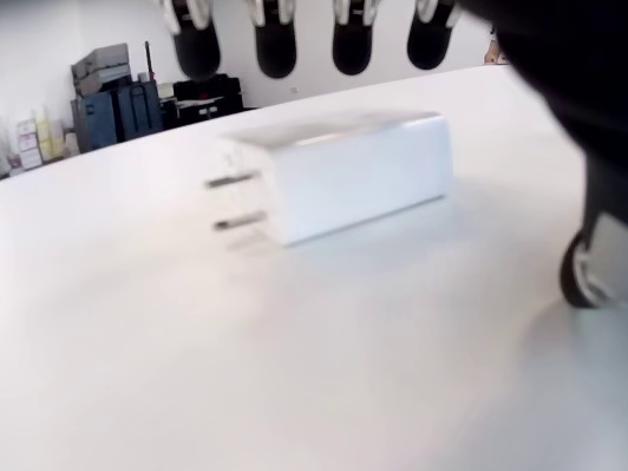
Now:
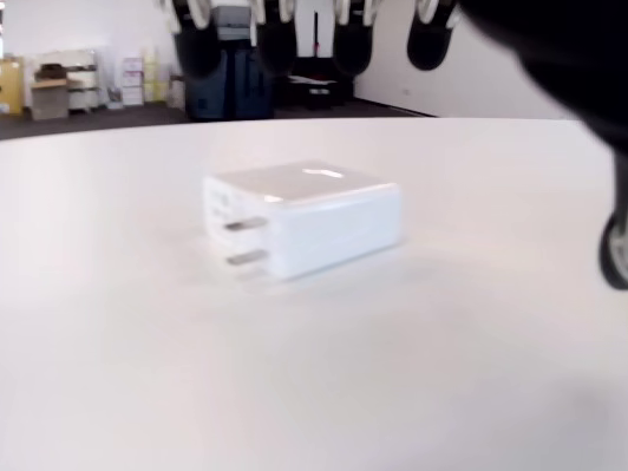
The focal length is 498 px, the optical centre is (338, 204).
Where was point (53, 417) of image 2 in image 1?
out of view
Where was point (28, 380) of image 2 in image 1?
out of view
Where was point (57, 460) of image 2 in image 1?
out of view
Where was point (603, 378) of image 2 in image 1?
out of view
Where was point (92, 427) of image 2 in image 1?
out of view
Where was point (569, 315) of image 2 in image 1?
[518, 385]
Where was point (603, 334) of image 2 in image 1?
[610, 418]
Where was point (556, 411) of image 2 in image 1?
out of view
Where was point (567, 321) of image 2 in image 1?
[515, 405]
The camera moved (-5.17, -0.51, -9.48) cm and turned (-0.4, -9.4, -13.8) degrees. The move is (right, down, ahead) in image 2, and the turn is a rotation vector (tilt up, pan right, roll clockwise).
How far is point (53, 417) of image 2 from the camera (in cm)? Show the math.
Same point in image 1: out of view, so can't triangulate
Depth by eye ≈ 9.6 cm
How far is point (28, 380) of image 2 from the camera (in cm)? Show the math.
Same point in image 1: out of view, so can't triangulate
Depth by eye ≈ 10.8 cm
